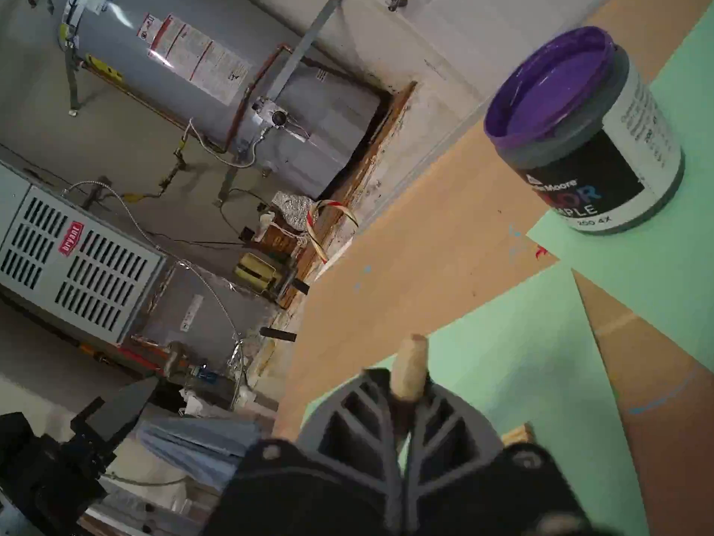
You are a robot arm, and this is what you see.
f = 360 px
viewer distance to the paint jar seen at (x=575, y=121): 13.6 cm.
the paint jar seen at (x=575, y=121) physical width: 6.5 cm.
